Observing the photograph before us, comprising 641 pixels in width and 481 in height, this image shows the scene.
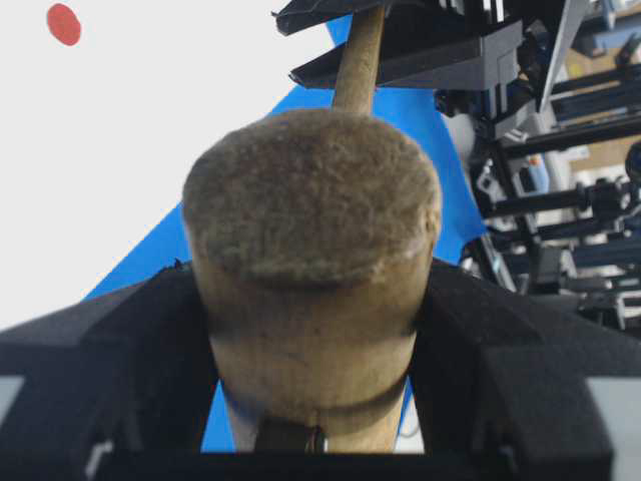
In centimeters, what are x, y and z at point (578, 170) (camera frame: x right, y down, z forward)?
(144.5, -35.7, 342.7)

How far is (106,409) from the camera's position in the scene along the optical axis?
86mm

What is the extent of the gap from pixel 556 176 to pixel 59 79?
2.971m

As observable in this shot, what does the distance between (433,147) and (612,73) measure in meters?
2.564

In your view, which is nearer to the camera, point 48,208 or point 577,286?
point 48,208

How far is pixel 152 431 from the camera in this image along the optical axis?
105 millimetres

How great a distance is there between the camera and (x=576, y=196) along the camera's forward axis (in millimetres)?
767

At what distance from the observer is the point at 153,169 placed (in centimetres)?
35.6

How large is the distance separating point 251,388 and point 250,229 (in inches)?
1.29

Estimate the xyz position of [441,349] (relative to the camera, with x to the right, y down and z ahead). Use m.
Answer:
(0.023, 0.020, 0.114)

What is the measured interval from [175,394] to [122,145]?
0.249 metres

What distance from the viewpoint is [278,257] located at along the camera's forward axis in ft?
0.282

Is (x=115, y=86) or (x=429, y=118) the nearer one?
(x=115, y=86)

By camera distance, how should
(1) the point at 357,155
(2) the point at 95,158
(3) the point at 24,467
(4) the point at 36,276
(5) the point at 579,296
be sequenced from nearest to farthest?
(3) the point at 24,467 < (1) the point at 357,155 < (4) the point at 36,276 < (2) the point at 95,158 < (5) the point at 579,296

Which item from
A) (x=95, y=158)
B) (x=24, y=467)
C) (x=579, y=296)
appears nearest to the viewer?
(x=24, y=467)

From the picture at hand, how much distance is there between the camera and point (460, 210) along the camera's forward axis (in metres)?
0.720

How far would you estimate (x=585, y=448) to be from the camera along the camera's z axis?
7.1cm

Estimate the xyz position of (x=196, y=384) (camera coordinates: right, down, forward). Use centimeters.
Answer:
(-2.3, 3.0, 13.0)

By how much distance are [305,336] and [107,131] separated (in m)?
0.273

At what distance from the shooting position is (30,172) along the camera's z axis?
294mm

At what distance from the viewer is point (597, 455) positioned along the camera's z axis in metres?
0.070

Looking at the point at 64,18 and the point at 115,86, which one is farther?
the point at 115,86
